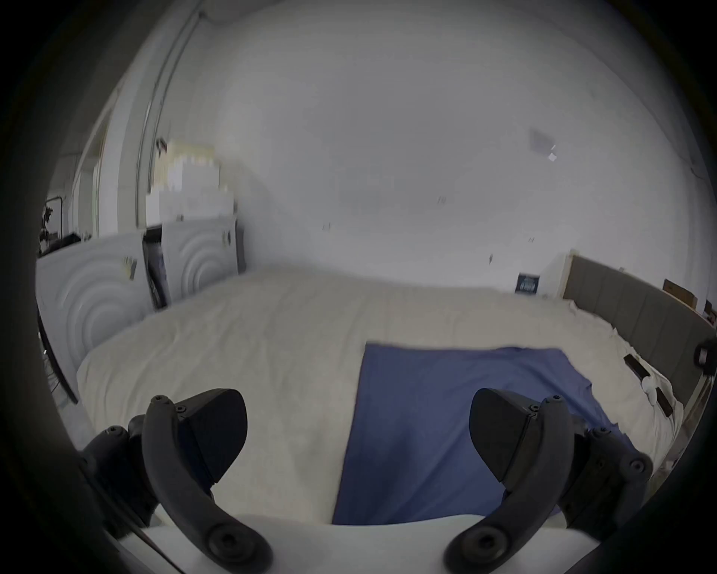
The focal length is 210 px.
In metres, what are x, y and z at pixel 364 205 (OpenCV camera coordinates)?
(0.028, -0.462, 1.130)

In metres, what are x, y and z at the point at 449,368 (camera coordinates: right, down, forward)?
(0.222, 0.198, 0.467)

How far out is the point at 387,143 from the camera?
0.99 metres

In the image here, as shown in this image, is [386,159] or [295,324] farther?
[386,159]

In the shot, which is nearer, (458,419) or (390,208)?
(458,419)

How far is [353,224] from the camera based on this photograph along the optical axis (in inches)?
46.28

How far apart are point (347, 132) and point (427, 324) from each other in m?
1.11

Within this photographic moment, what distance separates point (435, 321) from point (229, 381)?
25.50 inches

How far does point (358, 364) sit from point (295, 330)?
0.758 ft

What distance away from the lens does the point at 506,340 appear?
577mm

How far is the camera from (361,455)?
0.27m

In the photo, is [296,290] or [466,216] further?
[466,216]

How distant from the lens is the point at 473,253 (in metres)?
1.09

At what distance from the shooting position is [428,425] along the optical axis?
32.1 cm

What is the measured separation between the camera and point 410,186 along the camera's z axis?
3.441 ft

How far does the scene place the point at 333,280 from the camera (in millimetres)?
1105

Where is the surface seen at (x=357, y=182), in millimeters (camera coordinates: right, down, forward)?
(-10, -593, 1095)

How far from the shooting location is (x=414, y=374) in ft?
1.49

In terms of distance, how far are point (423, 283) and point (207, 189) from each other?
4.504 ft

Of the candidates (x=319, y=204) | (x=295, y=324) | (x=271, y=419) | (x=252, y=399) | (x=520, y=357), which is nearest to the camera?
(x=271, y=419)

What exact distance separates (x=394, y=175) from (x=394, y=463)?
1.20 metres

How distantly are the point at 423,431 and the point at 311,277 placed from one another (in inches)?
37.31

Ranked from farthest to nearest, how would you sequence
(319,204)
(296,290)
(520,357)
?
(319,204) → (296,290) → (520,357)
